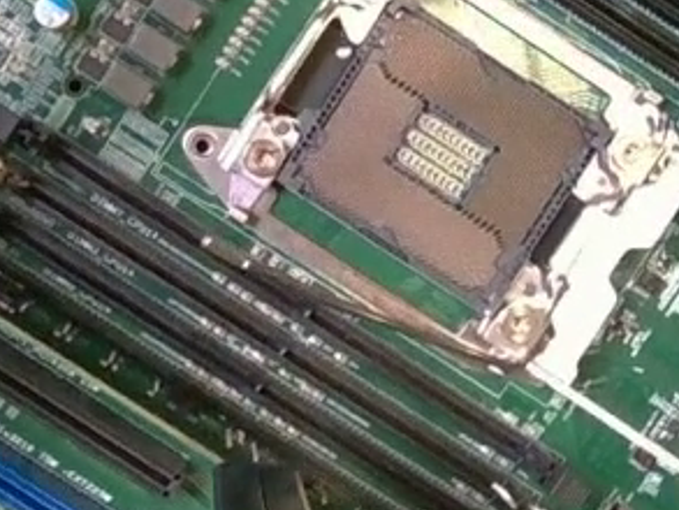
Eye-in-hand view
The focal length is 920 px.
The spot at (367, 242) is how far from the camera? (in m) No need to be exact.
0.22m

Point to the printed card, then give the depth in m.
no printed card in this image

Point to a CPU socket.
(462, 137)

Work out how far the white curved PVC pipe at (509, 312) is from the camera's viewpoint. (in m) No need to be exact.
not visible

